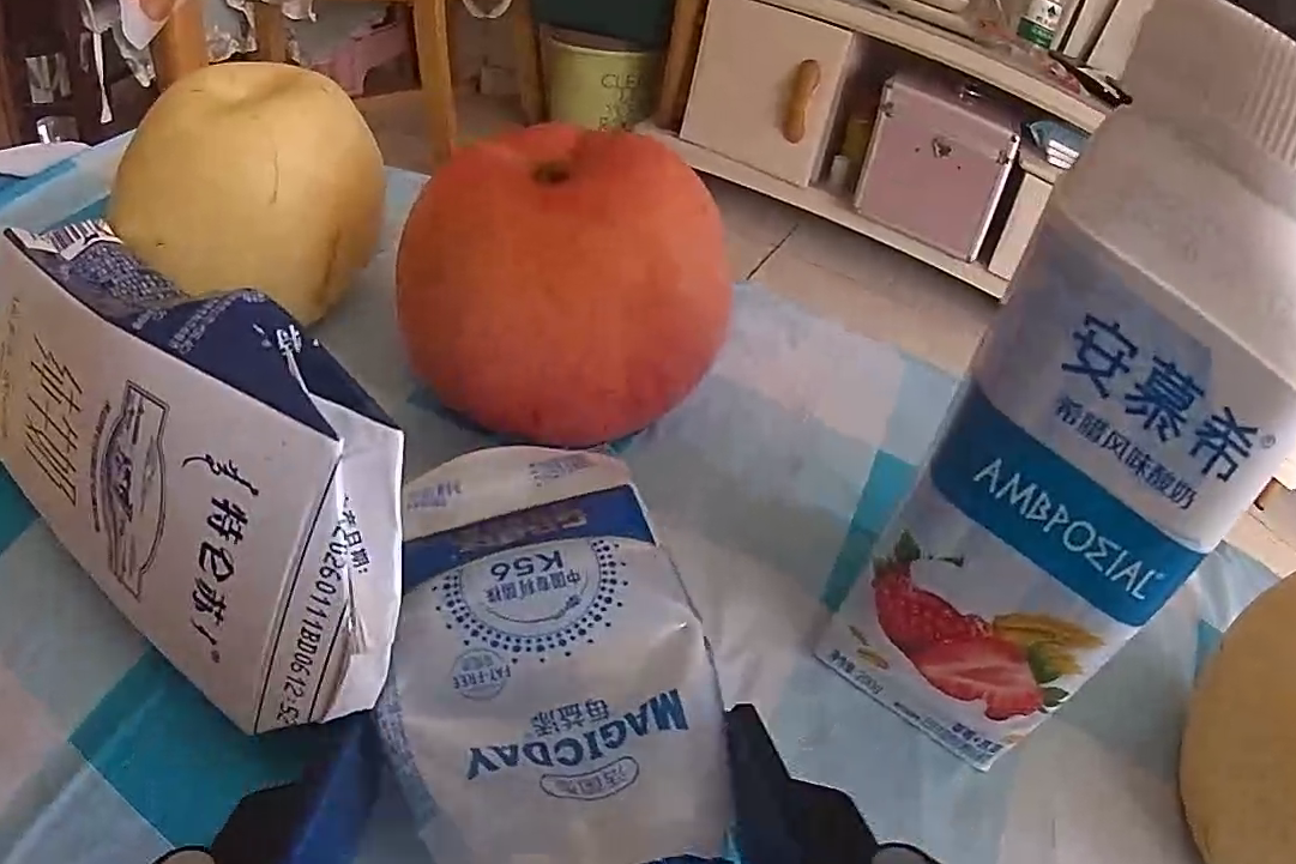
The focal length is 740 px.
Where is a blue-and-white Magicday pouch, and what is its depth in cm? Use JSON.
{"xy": [559, 690], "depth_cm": 11.1}
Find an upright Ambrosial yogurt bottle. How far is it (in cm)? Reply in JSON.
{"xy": [1134, 417], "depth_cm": 7.1}
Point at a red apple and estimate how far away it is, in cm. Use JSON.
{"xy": [559, 285], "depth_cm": 13.3}
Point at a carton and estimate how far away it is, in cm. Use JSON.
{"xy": [188, 485], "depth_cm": 10.6}
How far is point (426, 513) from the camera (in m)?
0.14
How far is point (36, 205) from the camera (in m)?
0.26
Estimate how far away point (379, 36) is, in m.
1.42
